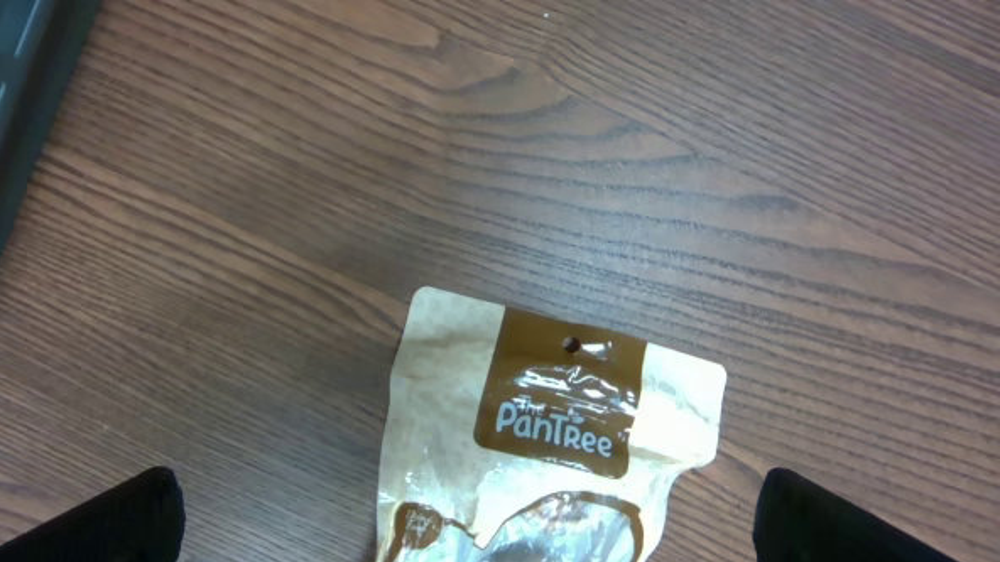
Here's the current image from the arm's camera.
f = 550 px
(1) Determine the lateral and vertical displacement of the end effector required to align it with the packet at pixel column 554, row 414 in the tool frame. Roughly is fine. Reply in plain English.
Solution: To line the gripper up with the packet at pixel column 554, row 414 in its own frame, it should move 4 centimeters right and 8 centimeters down.
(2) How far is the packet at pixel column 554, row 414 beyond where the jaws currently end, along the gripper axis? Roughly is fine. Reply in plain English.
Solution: Projected onto the approach axis, the distance from the fingertips to the packet at pixel column 554, row 414 comes to 13 centimeters.
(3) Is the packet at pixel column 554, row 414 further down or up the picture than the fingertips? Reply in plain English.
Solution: In the picture, the packet at pixel column 554, row 414 appears further up.
